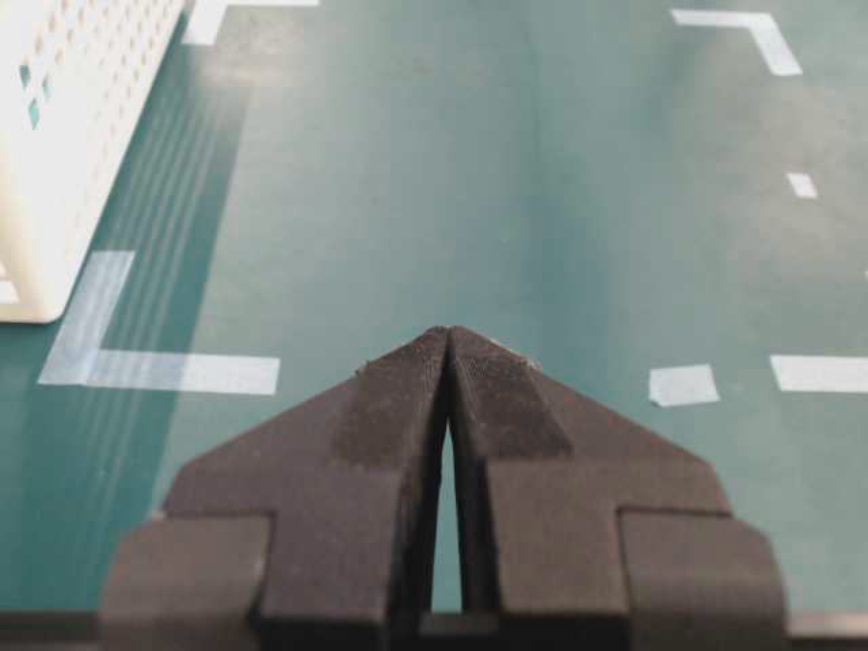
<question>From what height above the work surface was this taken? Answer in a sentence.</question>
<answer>It's 0.261 metres up.</answer>
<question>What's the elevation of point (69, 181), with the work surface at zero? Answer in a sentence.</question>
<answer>It's 0.044 metres up.</answer>
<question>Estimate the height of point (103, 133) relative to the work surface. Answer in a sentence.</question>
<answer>Its height is 0.033 metres.</answer>
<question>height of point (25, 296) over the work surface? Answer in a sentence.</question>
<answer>Its height is 0.019 metres.</answer>
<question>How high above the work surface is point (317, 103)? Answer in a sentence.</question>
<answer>It's 0.000 metres up.</answer>
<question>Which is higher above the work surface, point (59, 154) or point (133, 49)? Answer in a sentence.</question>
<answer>It's point (59, 154).</answer>
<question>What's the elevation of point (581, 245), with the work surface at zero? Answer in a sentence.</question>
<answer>Its height is 0.000 metres.</answer>
